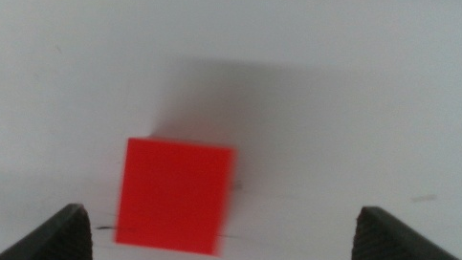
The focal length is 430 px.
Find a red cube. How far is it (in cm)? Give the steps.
Location: (178, 172)
Endpoints: (168, 248), (182, 141)
Span in the image = √((182 - 168)² + (248 - 141)²) = 108 px
Actual span ≈ 4.9 cm
Distance from the camera = focal length · actual span / span in the image = 430 · 4.9 / 108 = 19.5 cm
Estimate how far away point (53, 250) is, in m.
0.091
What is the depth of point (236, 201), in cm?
25.8
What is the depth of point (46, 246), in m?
0.090
